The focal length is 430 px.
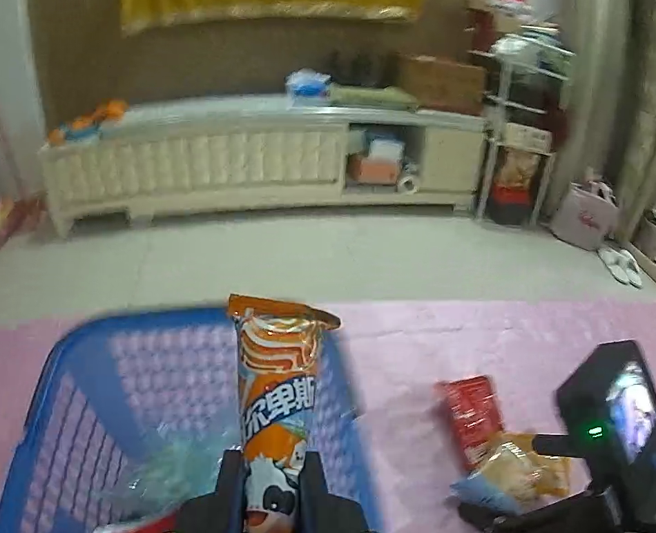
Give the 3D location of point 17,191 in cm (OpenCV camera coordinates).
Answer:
(-140.7, -42.9, 157.5)

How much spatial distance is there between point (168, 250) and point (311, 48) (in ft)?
3.300

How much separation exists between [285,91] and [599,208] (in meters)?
1.397

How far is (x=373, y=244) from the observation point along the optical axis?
4.772 feet

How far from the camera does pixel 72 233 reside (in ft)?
4.814

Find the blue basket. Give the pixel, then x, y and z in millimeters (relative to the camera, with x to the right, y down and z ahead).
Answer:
(69, 413), at (-153, 82, 205)

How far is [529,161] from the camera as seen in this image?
159.1cm

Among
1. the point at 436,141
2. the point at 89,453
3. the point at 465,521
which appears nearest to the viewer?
the point at 89,453

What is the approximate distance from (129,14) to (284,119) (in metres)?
0.744

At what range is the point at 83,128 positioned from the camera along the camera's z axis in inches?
51.01

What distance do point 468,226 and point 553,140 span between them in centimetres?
54.4

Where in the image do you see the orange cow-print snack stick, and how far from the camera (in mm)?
(275, 413), 103 mm

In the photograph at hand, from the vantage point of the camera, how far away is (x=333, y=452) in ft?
0.671

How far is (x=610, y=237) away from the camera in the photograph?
1707 mm

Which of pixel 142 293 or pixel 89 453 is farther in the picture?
pixel 142 293

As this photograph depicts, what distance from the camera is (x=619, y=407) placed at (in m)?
0.156

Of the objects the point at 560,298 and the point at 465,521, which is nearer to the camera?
the point at 465,521

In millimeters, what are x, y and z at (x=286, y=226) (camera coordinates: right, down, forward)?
(-144, -144, 1518)

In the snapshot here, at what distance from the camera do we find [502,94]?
1440 mm

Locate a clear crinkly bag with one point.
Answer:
(172, 469)
